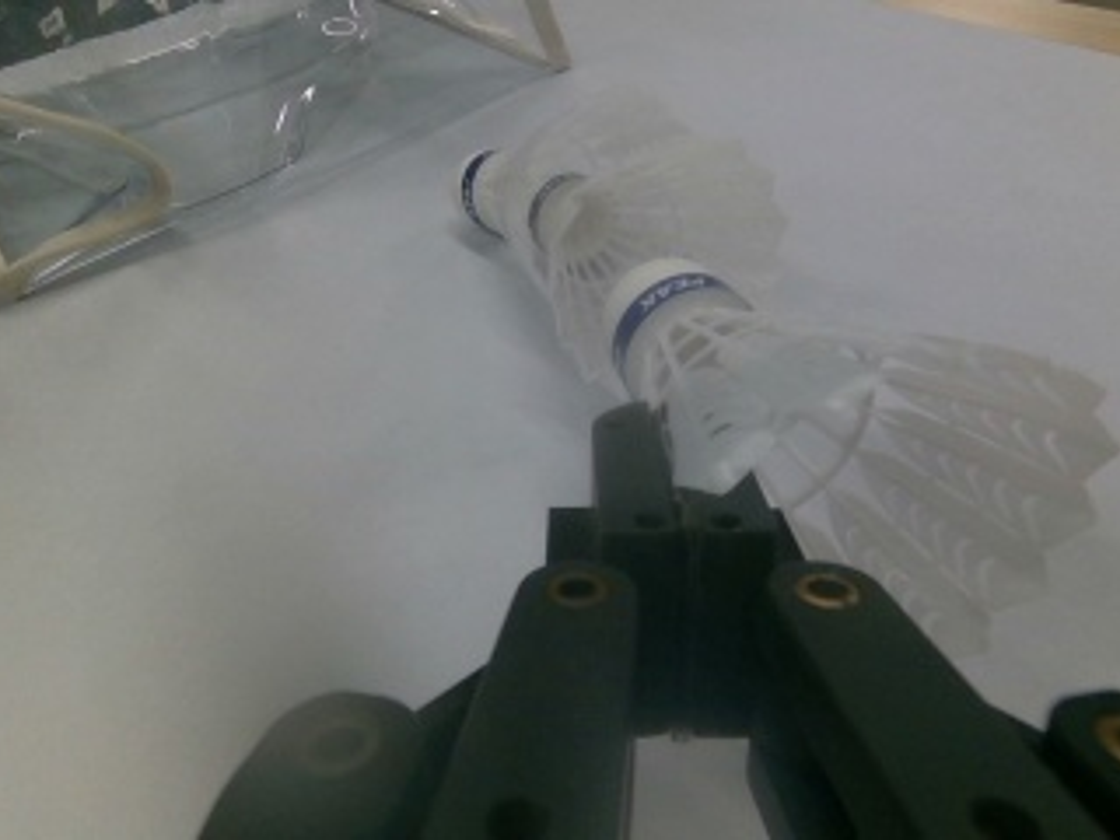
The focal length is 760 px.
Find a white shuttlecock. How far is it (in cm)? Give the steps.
Location: (925, 446)
Opposite edges: (627, 273), (1059, 540)
Size in pixels = √((1059 - 627)² + (540 - 273)²) = 508 px
Physical size ≈ 9.4 cm
Distance from the camera = focal length × physical size / size in pixels = 760 × 9.4 / 508 = 14.1 cm
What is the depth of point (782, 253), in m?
0.23
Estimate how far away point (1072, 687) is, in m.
0.14
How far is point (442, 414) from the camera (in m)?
0.20
